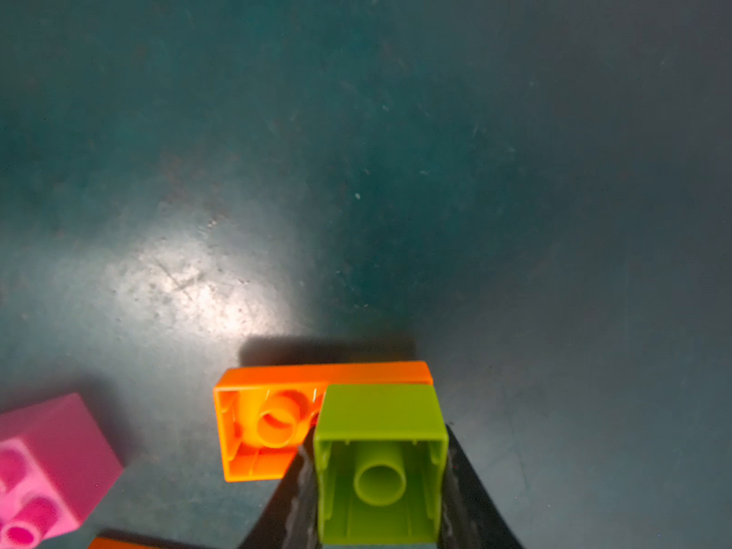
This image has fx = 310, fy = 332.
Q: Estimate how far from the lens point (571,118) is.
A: 92 millimeters.
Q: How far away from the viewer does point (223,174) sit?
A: 91 millimeters.
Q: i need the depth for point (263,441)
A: 100 millimeters.
